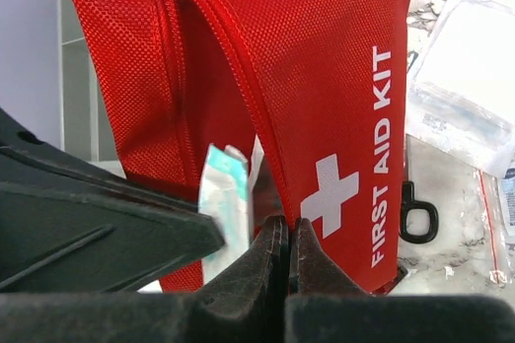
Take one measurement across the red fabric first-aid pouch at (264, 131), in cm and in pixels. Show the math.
Physical size: about 12.3 cm
Edge pixels: (117, 150), (403, 114)
Size in pixels = sqrt((403 - 117)^2 + (150 - 114)^2) = 288 px
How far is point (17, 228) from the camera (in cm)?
12.5
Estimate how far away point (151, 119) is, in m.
0.137
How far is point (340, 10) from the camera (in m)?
0.137
